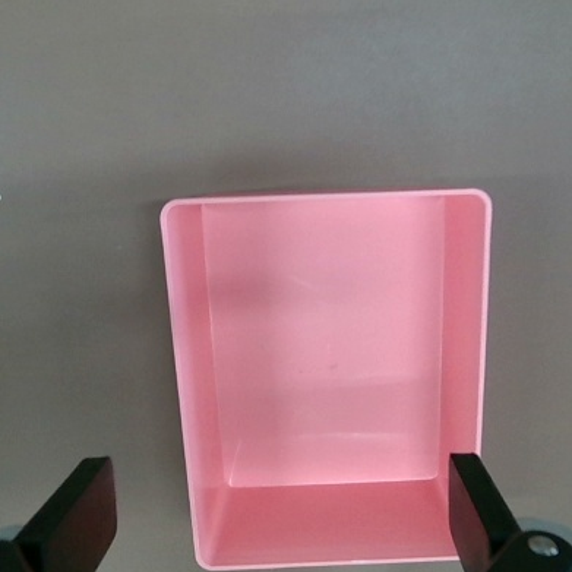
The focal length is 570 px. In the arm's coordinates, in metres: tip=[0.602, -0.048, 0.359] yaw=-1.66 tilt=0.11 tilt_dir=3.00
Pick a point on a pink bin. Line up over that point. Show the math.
Pink bin: at (182, 389)
Going straight down, the gripper lands at: (305, 235)
Offset right in the picture: about -0.097 m
Offset up in the picture: about -0.105 m
Picture right, in the arm's axes = (cos(yaw), sin(yaw)) = (cos(-1.66), sin(-1.66)) = (-0.089, -0.996)
Picture up, in the arm's axes = (-sin(yaw), cos(yaw)) = (0.996, -0.089)
Move = offset right * picture right + offset up * picture up = -0.097 * (-0.089, -0.996) + (-0.105) * (0.996, -0.089) = (-0.096, 0.106) m
Target = tip + move = (0.602, -0.048) + (-0.096, 0.106) = (0.506, 0.058) m
Distance to move = sqrt((-0.096)^2 + 0.106^2) = 0.143 m
Lined up before the move (within 0.02 m)? 0.143 >= 0.02, so no
